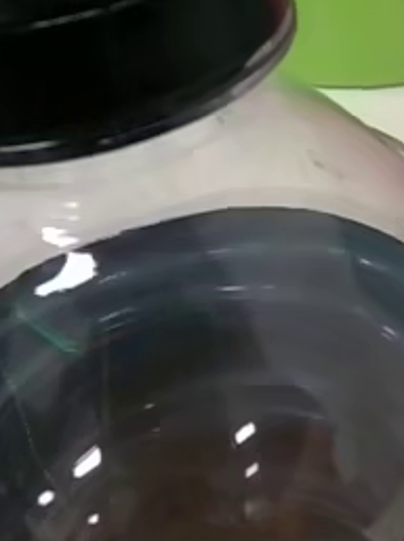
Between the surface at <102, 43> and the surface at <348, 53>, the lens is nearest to the surface at <102, 43>.
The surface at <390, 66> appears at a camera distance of 36.9 cm.
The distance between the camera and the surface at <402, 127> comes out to 34.7 cm.
